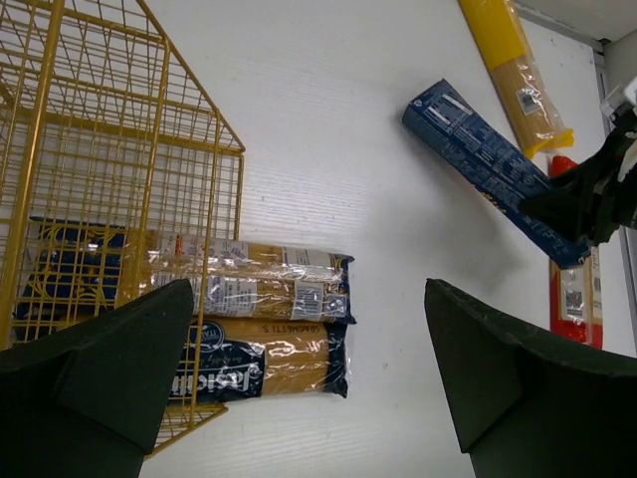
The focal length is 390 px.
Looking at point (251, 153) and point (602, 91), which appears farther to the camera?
point (602, 91)

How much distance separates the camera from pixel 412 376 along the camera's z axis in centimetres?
44.6

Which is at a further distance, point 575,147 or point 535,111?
point 575,147

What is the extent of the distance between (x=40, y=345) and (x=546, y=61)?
2.593ft

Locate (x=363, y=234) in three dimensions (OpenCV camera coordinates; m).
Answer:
(0.049, -0.012, 0.452)

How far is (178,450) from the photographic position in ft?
1.114

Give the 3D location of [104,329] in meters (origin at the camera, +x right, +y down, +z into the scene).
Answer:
(-0.053, 0.021, 0.094)

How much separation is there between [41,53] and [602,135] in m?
0.820

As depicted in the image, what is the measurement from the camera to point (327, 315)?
1.237ft

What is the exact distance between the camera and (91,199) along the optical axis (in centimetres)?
34.4

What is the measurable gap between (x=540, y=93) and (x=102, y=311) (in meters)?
0.628

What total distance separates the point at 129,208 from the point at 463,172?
1.217 feet

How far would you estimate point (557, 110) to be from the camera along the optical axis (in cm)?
64.1

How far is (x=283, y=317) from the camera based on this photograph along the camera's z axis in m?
0.365

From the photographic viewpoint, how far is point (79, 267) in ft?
0.991

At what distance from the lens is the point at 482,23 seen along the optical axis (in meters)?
0.572

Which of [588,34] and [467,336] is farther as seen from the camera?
[588,34]

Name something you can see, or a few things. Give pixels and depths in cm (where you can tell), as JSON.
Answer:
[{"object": "clear-and-blue bag", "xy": [249, 284]}, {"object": "orange-yellow pack", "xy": [269, 363], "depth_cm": 34.8}, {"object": "shelf", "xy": [149, 149]}]
